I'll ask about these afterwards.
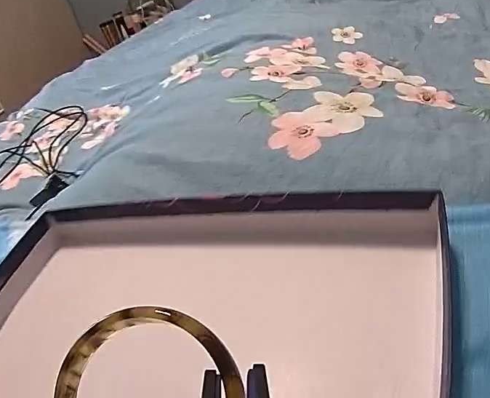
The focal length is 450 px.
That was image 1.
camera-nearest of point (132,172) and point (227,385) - point (227,385)
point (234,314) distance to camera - 24.0 centimeters
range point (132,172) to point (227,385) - 45.9 centimeters
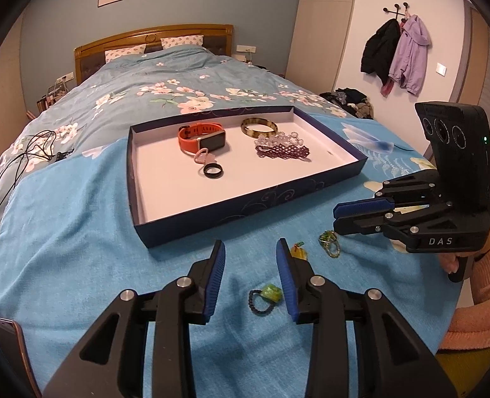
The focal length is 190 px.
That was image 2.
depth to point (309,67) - 187.5 centimeters
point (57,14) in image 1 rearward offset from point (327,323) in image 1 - 235.4 centimeters
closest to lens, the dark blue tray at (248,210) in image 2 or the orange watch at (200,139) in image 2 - the dark blue tray
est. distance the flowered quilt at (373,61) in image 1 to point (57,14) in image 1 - 254.3 centimeters
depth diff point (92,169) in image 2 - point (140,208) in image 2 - 3.1 centimeters
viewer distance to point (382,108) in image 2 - 127.3 centimeters
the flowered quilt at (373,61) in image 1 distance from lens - 71.2 centimeters
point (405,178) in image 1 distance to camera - 41.6 centimeters
